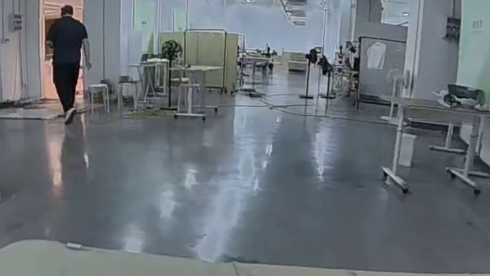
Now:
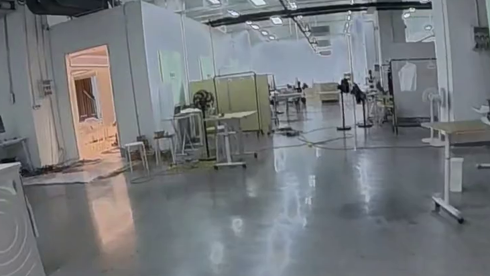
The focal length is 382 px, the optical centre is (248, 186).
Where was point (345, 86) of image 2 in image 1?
[313, 57]
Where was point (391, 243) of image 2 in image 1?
[336, 202]
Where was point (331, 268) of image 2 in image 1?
[276, 217]
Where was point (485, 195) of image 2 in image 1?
[433, 172]
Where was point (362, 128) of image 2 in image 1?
[325, 99]
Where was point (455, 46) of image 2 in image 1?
[426, 32]
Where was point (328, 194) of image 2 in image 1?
[284, 153]
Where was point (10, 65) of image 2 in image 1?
out of view
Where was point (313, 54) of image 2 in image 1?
[287, 22]
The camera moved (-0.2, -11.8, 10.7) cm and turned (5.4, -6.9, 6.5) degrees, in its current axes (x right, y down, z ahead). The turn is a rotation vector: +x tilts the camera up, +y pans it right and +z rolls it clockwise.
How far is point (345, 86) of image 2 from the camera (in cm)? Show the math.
In image 1: (313, 57)
Lens distortion: too large to triangulate
Depth ≈ 651.6 cm
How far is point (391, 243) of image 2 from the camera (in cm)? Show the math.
In image 1: (336, 202)
Lens distortion: too large to triangulate
Depth ≈ 253.6 cm
